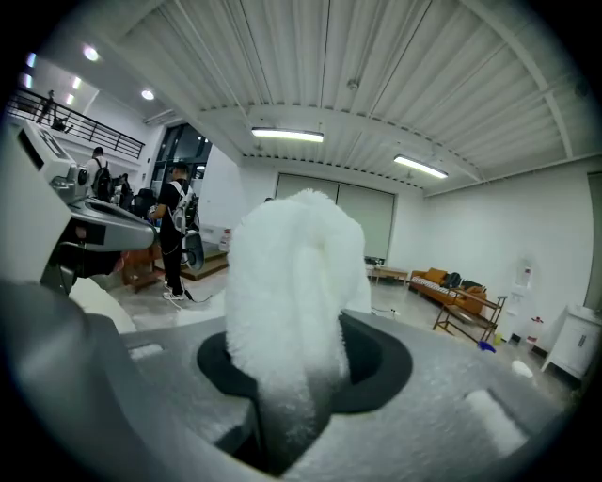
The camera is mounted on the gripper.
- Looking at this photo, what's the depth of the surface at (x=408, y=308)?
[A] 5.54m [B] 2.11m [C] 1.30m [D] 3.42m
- [B] 2.11m
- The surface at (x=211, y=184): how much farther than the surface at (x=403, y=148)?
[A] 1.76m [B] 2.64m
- [A] 1.76m
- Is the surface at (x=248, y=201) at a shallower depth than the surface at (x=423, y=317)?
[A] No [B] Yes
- [A] No
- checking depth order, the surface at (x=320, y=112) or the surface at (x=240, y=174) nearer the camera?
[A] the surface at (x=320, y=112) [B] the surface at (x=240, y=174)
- [A] the surface at (x=320, y=112)
